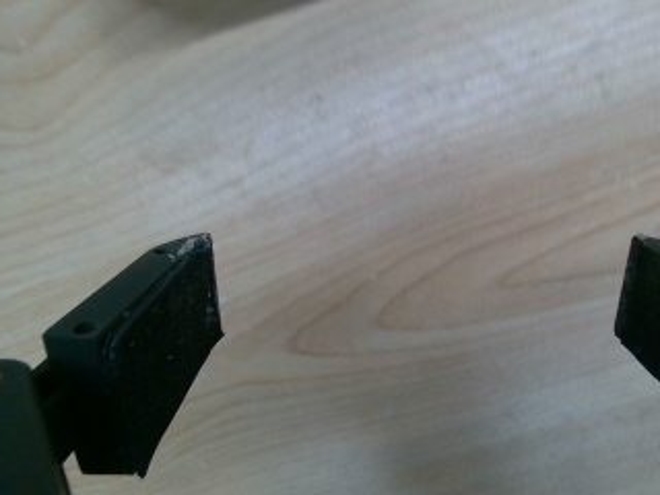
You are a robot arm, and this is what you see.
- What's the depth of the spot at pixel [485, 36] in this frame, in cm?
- 13.0 centimetres
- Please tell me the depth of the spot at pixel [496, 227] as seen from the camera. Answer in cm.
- 13.2 centimetres
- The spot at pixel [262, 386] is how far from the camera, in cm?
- 14.8 centimetres
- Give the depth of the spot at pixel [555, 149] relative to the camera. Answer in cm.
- 12.8 centimetres
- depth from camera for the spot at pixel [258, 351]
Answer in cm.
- 14.7 centimetres
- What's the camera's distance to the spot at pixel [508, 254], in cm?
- 13.2 centimetres
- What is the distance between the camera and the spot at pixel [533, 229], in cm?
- 13.0 centimetres
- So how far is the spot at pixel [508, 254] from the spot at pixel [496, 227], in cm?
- 0.9 centimetres
